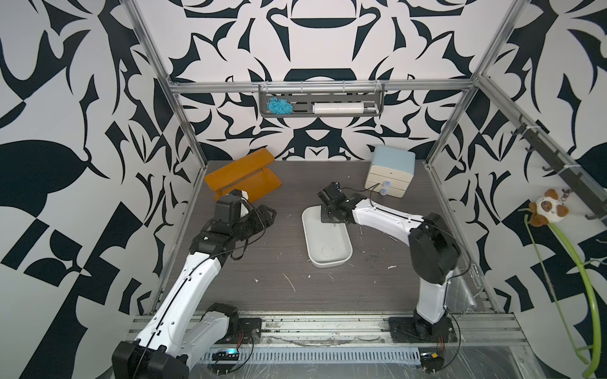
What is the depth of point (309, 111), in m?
0.958
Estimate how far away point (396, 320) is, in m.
0.759
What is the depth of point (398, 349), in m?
0.720
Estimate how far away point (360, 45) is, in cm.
84.2
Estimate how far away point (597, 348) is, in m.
0.497
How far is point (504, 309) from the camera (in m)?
0.820
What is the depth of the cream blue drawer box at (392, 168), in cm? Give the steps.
Real size ~ 19.5 cm
Endpoints: (386, 189), (398, 147)
Apparent size = sqrt((398 - 386)**2 + (189 - 147)**2) = 44 px
Focal length ~ 240 px
Distance = focal length * real size / apparent size = 240 * 19.5 / 44 = 106.4 cm
